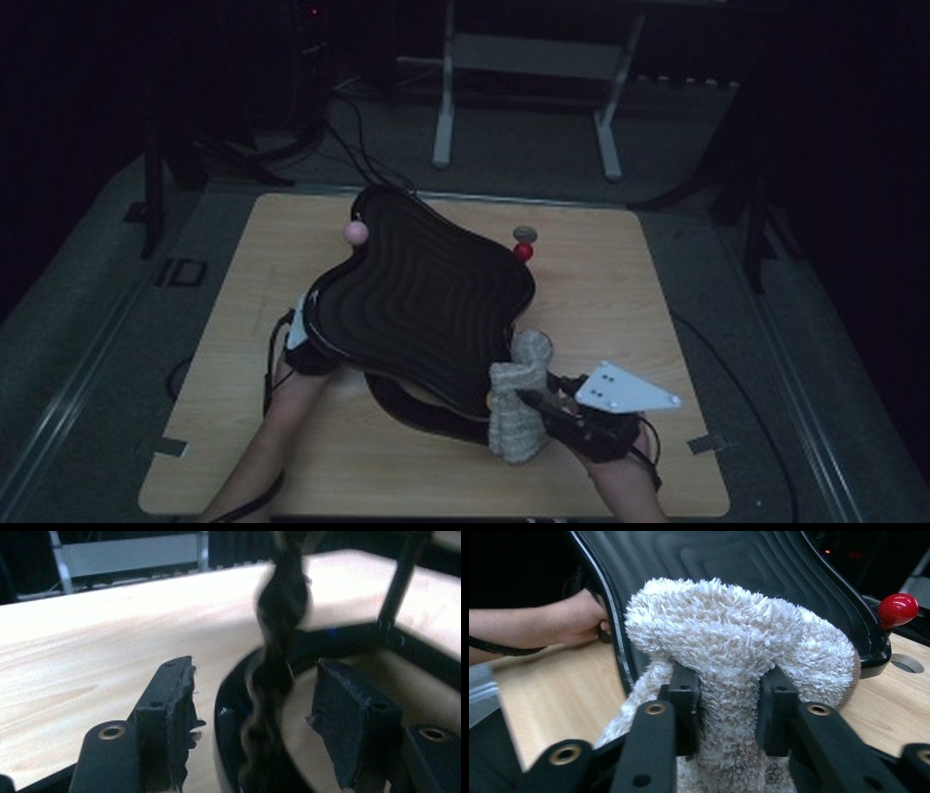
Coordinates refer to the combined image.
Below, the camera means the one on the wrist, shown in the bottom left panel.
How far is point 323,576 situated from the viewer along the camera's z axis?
471mm

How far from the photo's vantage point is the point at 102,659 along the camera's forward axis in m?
0.25

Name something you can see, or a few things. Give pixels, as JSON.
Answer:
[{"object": "blurred black twisted strand", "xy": [276, 637]}]

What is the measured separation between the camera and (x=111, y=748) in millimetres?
64

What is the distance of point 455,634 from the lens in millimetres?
325

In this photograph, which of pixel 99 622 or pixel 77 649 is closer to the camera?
pixel 77 649

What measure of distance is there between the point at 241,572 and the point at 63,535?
4.472 feet

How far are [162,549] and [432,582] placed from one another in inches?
56.08

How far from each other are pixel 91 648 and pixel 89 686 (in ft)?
0.19

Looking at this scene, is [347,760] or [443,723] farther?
[443,723]

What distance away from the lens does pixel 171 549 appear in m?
1.65

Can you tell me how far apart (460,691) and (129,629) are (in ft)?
0.96

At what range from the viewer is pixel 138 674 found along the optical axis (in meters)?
0.23

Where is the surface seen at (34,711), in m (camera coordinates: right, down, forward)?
(-0.130, 0.033, 0.193)

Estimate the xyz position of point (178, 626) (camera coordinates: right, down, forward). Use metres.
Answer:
(-0.053, -0.036, 0.304)

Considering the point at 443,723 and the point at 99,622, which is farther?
the point at 99,622

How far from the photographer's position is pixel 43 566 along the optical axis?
146.1 centimetres

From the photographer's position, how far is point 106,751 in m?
0.06
